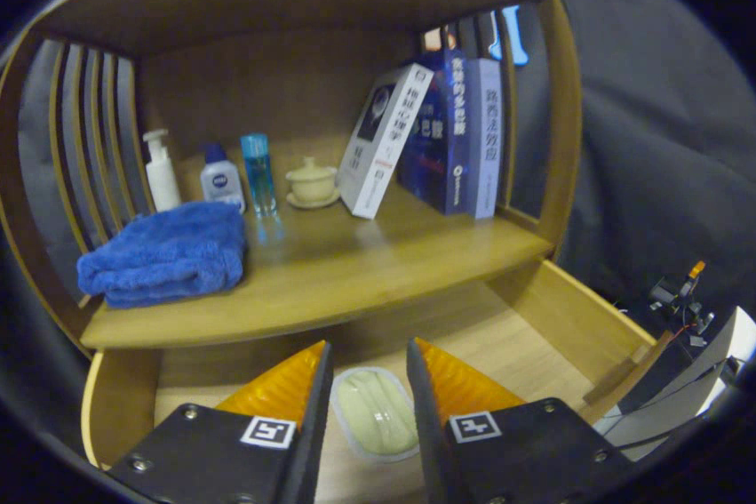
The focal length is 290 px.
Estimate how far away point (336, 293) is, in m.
0.247
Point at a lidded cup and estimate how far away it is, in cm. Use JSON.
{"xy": [312, 184], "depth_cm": 41.4}
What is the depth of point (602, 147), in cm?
73.1
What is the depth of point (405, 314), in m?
0.372
